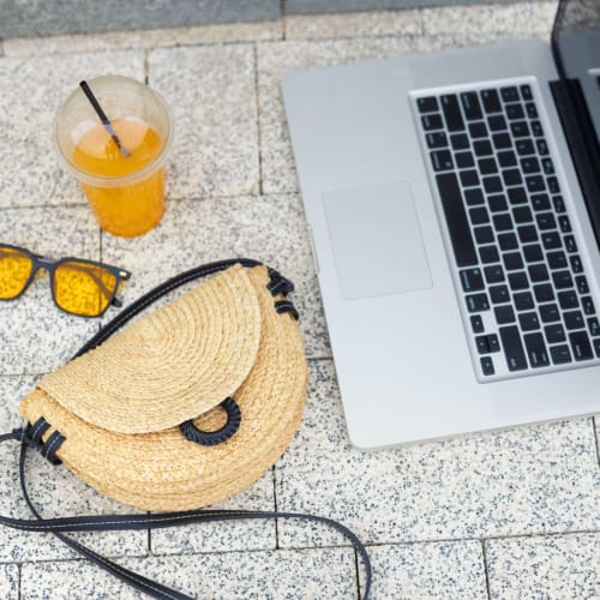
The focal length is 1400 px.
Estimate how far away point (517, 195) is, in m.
1.277
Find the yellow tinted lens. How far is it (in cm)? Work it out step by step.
Position in the image: (83, 288)
Opposite edges: (54, 280), (112, 295)
Span in pixels = √((112 − 54)² + (295 − 280)²) = 60 px
Actual span ≈ 5.6 cm
Depth = focal length × actual span ÷ span in pixels = 1400 × 5.6 ÷ 60 = 130.7 cm
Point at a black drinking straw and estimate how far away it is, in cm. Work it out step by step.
Position in the image: (103, 118)
Opposite edges: (82, 82), (126, 155)
Span in pixels = √((126 − 82)² + (155 − 82)²) = 85 px
Actual span ≈ 7.3 cm
Depth = focal length × actual span ÷ span in pixels = 1400 × 7.3 ÷ 85 = 120.2 cm
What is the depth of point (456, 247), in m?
1.265
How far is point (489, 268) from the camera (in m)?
1.255
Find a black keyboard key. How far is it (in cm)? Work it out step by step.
Position in the image: (456, 220)
Opposite edges: (444, 173), (468, 265)
Span in pixels = √((468 − 444)² + (265 − 173)²) = 95 px
Actual span ≈ 8.7 cm
Depth = focal length × actual span ÷ span in pixels = 1400 × 8.7 ÷ 95 = 128.2 cm
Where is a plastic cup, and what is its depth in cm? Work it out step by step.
Position in the image: (109, 165)
Opposite edges: (102, 77), (133, 235)
Span in pixels = √((133 − 102)² + (235 − 77)²) = 161 px
Actual span ≈ 14.1 cm
Depth = focal length × actual span ÷ span in pixels = 1400 × 14.1 ÷ 161 = 122.6 cm
